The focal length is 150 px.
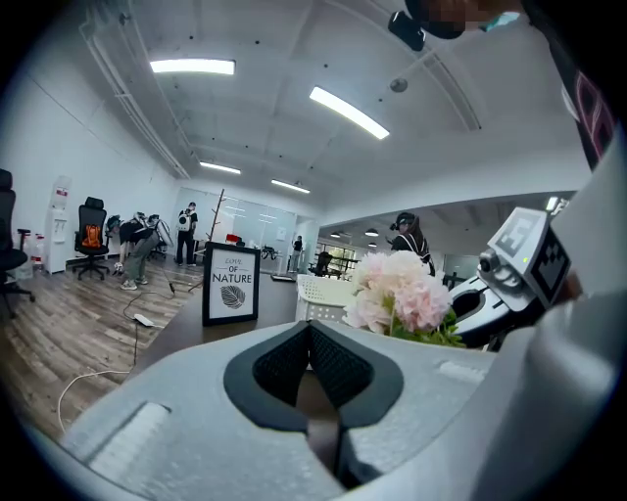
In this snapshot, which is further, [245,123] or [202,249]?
[202,249]

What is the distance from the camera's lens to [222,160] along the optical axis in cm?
424.6

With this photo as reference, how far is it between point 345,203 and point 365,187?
93.2 centimetres

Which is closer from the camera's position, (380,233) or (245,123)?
(245,123)

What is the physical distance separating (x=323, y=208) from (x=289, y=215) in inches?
57.66

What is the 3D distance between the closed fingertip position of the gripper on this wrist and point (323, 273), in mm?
4631

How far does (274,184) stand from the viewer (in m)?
5.169

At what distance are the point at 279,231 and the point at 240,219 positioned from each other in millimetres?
1437

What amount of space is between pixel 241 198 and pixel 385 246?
18.057 feet

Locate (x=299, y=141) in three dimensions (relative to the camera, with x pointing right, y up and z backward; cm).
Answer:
(-28.8, 280.3, -336.8)

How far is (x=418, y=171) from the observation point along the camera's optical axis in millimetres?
2428

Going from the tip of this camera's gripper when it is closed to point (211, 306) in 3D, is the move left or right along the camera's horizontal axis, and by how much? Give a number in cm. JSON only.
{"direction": "left", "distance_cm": 24.9}

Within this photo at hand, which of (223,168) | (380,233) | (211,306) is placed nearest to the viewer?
(211,306)

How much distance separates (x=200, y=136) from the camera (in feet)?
10.296

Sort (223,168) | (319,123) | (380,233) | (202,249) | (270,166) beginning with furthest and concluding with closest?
1. (380,233)
2. (270,166)
3. (202,249)
4. (223,168)
5. (319,123)

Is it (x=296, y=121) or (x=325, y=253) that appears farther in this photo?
(x=325, y=253)

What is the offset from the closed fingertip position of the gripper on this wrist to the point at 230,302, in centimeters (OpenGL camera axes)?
(-21.6, -8.9, -23.8)

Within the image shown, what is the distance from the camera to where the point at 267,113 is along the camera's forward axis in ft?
8.210

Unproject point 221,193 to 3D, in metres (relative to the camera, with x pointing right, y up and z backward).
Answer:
(-1.459, 0.915, -2.153)

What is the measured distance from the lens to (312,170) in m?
4.633

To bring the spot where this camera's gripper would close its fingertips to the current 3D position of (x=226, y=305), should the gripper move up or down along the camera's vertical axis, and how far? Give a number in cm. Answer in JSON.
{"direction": "down", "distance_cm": 9.5}

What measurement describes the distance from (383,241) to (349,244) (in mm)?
1333

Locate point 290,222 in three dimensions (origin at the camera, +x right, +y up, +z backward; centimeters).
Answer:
(-74.4, 97.0, -544.7)

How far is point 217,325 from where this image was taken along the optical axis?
0.312 m

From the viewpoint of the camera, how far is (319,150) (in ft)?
11.445

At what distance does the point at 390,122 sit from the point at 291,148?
2.615m

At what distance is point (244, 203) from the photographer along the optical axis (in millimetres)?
4807
